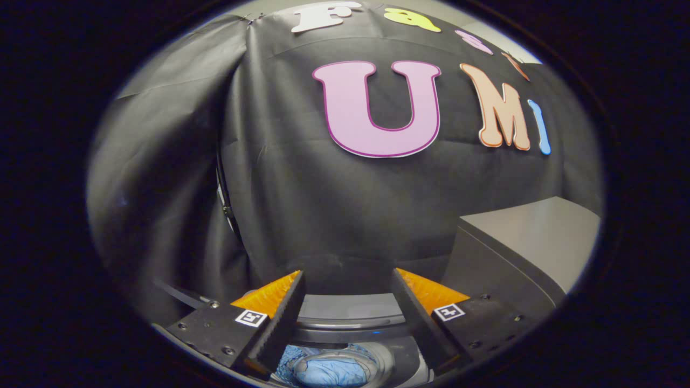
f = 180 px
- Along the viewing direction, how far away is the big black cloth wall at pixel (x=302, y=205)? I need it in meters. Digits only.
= 0.420
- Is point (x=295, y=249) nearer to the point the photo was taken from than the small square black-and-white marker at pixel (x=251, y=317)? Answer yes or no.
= no
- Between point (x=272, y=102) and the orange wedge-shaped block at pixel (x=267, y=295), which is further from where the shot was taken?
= point (x=272, y=102)
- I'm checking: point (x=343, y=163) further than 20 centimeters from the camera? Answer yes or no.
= yes
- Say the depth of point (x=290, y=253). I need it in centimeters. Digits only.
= 45.0
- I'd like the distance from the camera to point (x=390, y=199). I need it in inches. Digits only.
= 16.1
